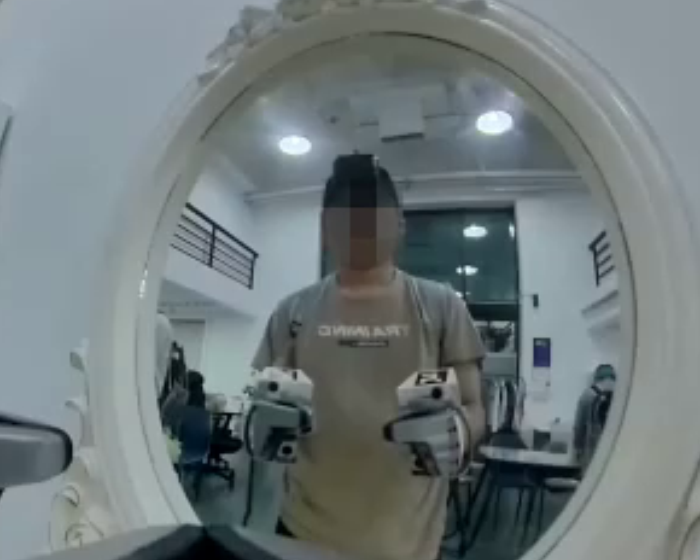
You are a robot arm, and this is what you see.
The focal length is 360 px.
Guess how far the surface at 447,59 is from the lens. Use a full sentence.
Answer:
The picture puts the surface at 447,59 at a depth of 38.0 cm.
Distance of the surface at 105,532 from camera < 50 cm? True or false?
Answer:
True
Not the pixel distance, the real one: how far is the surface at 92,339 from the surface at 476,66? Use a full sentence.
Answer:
The segment joining the surface at 92,339 and the surface at 476,66 has a length of 50.5 cm.
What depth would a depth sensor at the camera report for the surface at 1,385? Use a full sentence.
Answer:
The depth of the surface at 1,385 is 47.8 cm.
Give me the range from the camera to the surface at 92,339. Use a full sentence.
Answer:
In camera coordinates, the surface at 92,339 has a depth of 34.4 cm.
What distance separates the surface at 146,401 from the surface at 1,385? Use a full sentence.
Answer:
The real-world distance between the surface at 146,401 and the surface at 1,385 is approximately 48.5 cm.
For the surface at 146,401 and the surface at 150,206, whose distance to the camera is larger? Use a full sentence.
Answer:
Of the two, the surface at 146,401 and the surface at 150,206, the farther is the surface at 150,206.
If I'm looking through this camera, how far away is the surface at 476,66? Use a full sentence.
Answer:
The depth of the surface at 476,66 is 36.6 cm.
